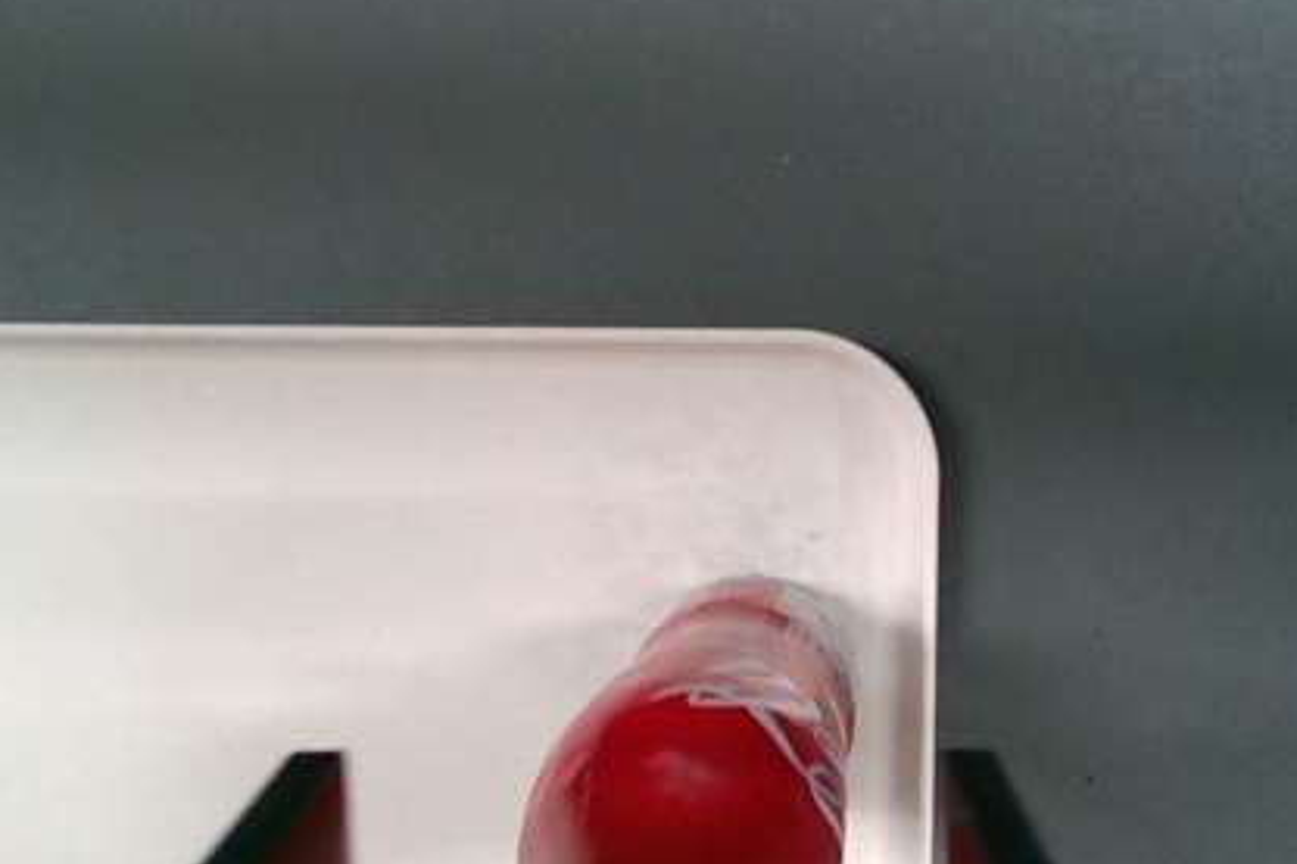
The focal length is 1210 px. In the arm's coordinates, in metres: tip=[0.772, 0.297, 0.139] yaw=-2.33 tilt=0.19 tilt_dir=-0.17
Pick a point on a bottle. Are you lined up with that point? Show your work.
Bottle: at (678, 859)
Going straight down, the gripper lands at: (662, 730)
Gap right in the image ≈ 0.003 m
Gap up in the image ≈ -0.015 m
Image right, in the arm's axes = (cos(yaw), sin(yaw)) = (cos(-2.33), sin(-2.33)) = (-0.688, -0.725)
Image up, in the arm's axes = (-sin(yaw), cos(yaw)) = (0.725, -0.688)
Move = gap right × image right + gap up × image up = 0.003 × (-0.688, -0.725) + (-0.015) × (0.725, -0.688) = (-0.013, 0.008) m
New position = tip + move = (0.772, 0.297) + (-0.013, 0.008) = (0.759, 0.305) m
Distance to move = √((-0.013)² + 0.008²) = 0.015 m
Lined up (within 0.02 m)? 0.015 < 0.02, so yes
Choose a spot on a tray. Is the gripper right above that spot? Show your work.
Tray: at (35, 581)
Going straight down, the gripper lands at: (662, 730)
Gap right in the image ≈ -0.192 m
Gap up in the image ≈ 0.007 m
Image right, in the arm's axes = (cos(yaw), sin(yaw)) = (cos(-2.33), sin(-2.33)) = (-0.688, -0.725)
Image up, in the arm's axes = (-sin(yaw), cos(yaw)) = (0.725, -0.688)
Move = gap right × image right + gap up × image up = -0.192 × (-0.688, -0.725) + 0.007 × (0.725, -0.688) = (0.137, 0.134) m
New position = tip + move = (0.772, 0.297) + (0.137, 0.134) = (0.909, 0.431) m
Distance to move = √(0.137² + 0.134²) = 0.192 m
Lined up (within 0.02 m)? 0.192 ≥ 0.02, so no
